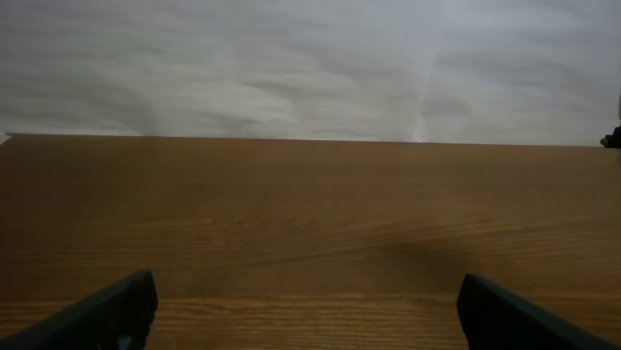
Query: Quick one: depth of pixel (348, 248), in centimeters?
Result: 37.3 cm.
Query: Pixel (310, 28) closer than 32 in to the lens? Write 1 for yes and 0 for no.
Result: 1
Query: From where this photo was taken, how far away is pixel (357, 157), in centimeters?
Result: 58.7 cm.
